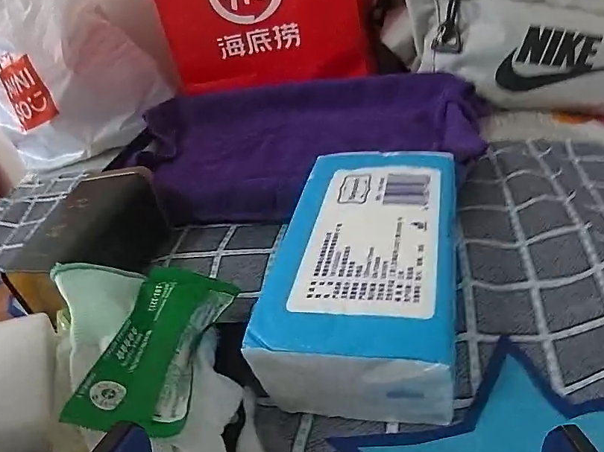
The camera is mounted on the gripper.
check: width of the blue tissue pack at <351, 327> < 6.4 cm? nope
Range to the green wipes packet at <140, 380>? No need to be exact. 18 cm
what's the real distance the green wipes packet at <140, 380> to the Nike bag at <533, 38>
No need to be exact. 44 cm
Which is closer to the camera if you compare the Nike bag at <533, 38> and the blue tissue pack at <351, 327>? the blue tissue pack
